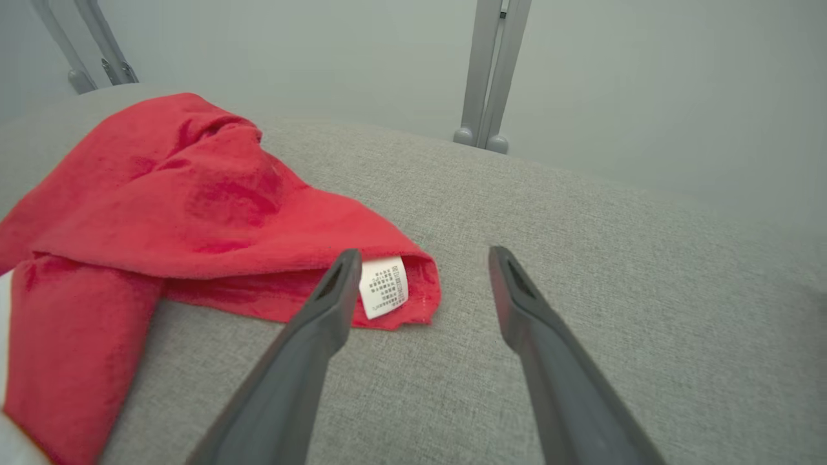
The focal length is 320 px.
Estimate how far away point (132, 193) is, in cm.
16.5
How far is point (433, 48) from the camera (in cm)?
54.5
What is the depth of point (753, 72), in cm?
40.3
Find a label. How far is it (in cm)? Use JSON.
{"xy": [383, 285], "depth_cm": 16.7}
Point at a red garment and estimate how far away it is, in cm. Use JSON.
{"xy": [170, 215], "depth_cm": 16.7}
